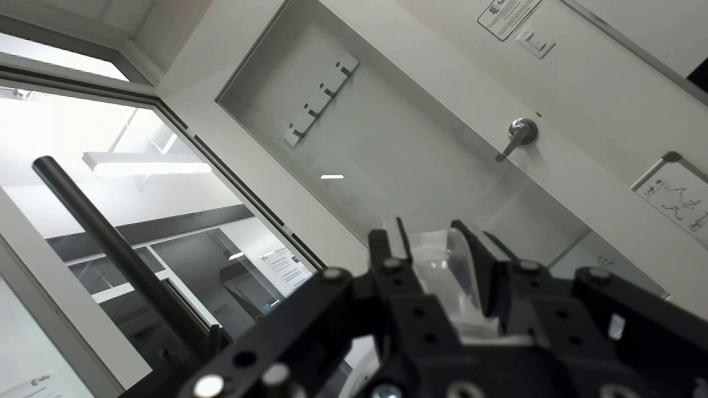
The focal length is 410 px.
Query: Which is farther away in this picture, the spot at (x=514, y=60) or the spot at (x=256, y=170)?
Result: the spot at (x=256, y=170)
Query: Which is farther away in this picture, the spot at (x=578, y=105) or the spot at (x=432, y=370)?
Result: the spot at (x=578, y=105)
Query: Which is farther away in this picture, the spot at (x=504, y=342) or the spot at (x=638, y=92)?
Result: the spot at (x=638, y=92)
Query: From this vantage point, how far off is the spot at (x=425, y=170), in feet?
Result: 5.7 ft
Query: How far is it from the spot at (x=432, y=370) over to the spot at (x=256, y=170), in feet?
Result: 6.2 ft
